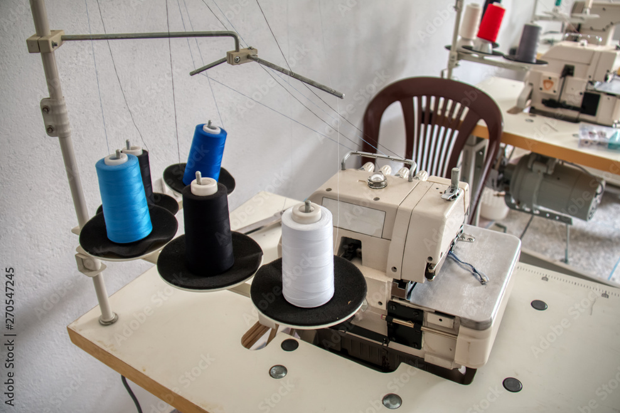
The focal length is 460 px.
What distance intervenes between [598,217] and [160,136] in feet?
10.6

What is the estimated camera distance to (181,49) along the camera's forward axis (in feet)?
4.72

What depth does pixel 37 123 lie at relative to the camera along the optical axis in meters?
1.15

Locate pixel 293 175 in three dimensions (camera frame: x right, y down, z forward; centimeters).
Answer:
(-8, -15, 217)

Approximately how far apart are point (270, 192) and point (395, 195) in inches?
40.1

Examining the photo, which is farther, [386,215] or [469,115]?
[469,115]

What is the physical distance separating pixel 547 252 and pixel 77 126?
2874mm

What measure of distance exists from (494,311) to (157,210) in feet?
2.72

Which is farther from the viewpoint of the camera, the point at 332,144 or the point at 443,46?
the point at 443,46

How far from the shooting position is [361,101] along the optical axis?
2.41 meters

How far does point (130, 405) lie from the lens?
180 centimetres

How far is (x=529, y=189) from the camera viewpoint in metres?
2.34

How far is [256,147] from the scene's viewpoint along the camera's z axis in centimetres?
190

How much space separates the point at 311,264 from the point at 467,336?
0.49 metres

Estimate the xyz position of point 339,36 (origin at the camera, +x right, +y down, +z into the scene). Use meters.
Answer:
(0.14, -0.78, 2.07)

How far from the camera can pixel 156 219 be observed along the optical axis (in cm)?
106

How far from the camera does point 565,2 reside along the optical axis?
417cm

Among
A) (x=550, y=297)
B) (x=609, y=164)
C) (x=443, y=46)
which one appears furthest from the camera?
(x=443, y=46)

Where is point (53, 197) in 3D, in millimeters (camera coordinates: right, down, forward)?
(-707, -26, 1253)

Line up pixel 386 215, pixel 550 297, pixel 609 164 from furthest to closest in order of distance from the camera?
pixel 609 164 > pixel 550 297 > pixel 386 215

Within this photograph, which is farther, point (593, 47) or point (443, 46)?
point (443, 46)

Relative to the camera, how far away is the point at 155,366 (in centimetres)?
113

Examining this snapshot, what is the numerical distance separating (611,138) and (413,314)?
1.64 metres
